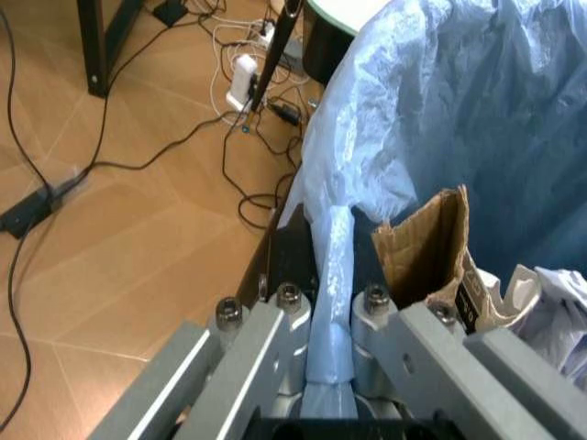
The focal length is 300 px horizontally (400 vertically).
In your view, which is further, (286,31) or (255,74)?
(255,74)

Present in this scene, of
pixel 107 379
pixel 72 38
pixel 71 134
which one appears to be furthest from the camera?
pixel 72 38

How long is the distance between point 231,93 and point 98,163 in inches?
21.77

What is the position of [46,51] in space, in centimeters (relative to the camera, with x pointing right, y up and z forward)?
(-86.1, 45.4, 103.0)

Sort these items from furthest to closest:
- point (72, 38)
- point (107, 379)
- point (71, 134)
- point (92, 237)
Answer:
point (72, 38) > point (71, 134) > point (92, 237) > point (107, 379)

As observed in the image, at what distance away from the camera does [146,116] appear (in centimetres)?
106.1

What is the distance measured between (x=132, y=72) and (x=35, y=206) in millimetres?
535

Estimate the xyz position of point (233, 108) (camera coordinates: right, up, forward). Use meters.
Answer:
(-0.242, 0.362, 1.243)

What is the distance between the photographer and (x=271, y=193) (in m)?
1.116

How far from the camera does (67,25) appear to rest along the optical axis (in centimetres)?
111.7

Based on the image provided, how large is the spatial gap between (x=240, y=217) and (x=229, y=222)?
42 mm

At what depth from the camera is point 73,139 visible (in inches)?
36.21

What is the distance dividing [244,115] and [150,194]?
47.2 centimetres

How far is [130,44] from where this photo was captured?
119.6 cm

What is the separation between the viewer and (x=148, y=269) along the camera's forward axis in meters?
0.831

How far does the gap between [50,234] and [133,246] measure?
7.91 inches

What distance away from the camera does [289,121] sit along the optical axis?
134.2 centimetres

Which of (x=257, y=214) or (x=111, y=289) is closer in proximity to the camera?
(x=111, y=289)

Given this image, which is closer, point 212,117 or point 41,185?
point 41,185

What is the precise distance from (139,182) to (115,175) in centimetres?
7.3

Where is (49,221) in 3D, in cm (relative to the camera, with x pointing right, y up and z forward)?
(-65.3, 0.4, 79.4)

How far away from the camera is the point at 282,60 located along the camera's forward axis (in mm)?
1496

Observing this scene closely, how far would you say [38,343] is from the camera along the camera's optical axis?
0.673m
